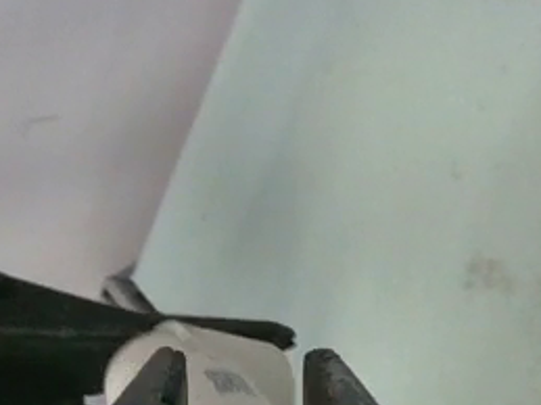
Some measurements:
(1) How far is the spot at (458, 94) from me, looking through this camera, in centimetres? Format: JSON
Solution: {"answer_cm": 51.6}
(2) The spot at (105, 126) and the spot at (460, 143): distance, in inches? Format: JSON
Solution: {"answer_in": 15.9}
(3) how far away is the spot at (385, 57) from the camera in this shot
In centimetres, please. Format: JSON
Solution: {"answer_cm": 58.4}
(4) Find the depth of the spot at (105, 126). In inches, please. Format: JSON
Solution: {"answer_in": 32.0}
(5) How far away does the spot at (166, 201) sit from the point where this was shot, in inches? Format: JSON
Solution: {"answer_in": 31.4}
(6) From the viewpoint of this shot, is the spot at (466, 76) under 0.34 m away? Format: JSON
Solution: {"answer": false}
